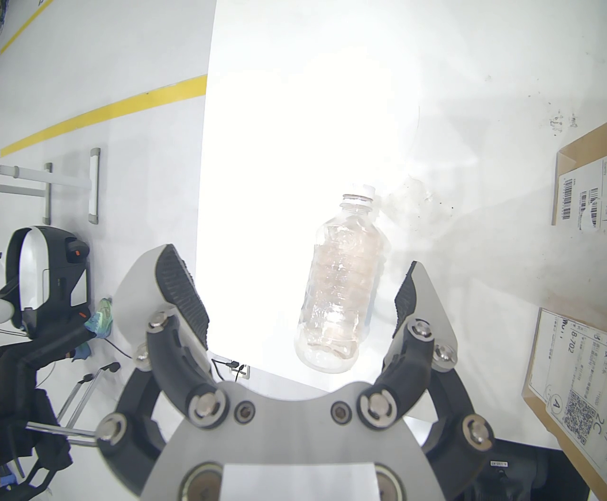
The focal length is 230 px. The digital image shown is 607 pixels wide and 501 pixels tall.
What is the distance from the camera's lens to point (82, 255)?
1378 mm

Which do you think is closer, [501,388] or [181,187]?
[501,388]

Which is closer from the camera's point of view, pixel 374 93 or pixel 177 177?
pixel 374 93

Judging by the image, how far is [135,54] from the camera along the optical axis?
1.238m

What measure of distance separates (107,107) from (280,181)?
5.798 ft

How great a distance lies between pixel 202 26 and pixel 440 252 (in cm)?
154.7

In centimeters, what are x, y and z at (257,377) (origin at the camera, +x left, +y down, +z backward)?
(17.6, 57.6, -103.5)

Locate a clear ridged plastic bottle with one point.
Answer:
[341,285]

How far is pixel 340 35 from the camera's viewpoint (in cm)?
24.8

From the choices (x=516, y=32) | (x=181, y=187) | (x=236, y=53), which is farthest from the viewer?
(x=181, y=187)

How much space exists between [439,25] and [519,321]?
1.010 feet

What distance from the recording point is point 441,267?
226 millimetres

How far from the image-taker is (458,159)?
0.707ft

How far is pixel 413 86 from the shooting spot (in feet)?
0.740

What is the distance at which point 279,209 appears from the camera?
0.287 metres

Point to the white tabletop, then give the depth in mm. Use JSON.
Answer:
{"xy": [308, 118], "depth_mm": 268}

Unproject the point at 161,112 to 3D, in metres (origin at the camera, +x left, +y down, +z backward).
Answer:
(0.717, -0.750, -1.169)

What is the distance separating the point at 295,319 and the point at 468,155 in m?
0.257

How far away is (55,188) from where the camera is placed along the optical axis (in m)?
1.557
